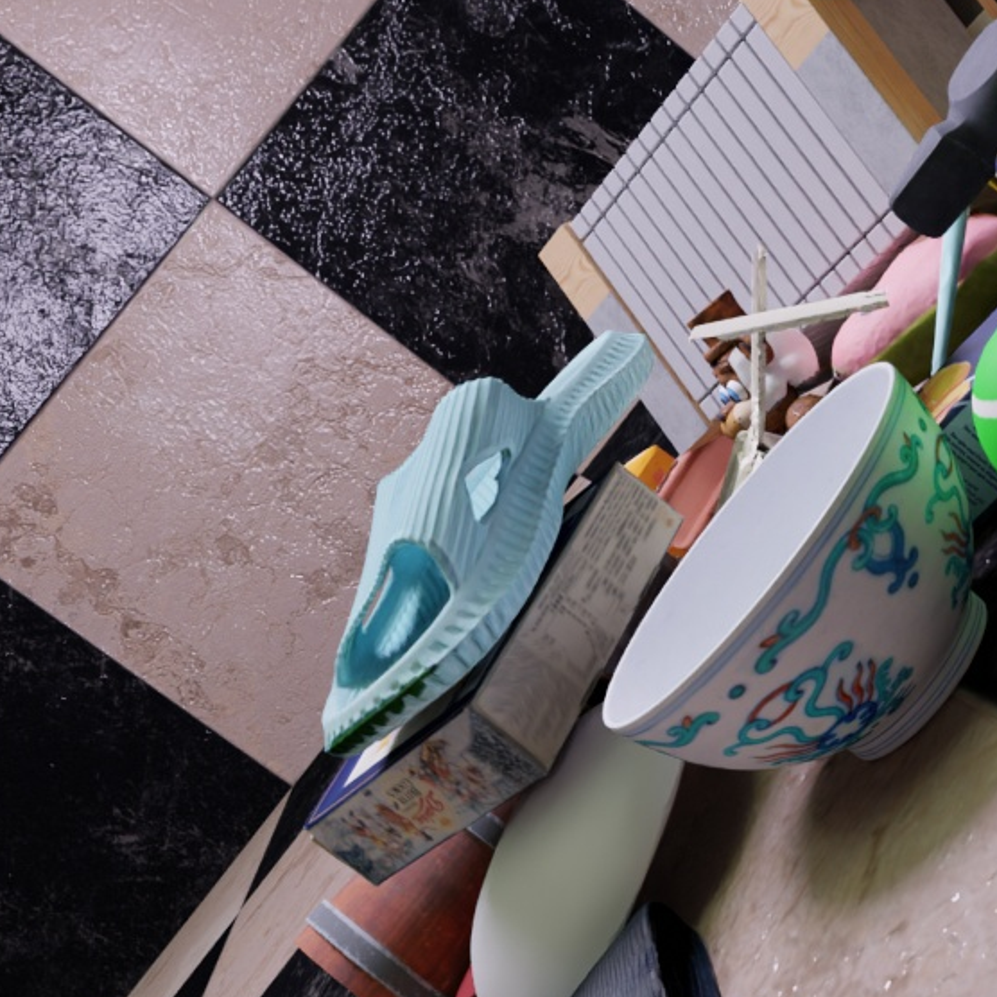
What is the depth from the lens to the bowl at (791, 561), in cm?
52.5
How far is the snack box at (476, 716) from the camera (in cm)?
67.8
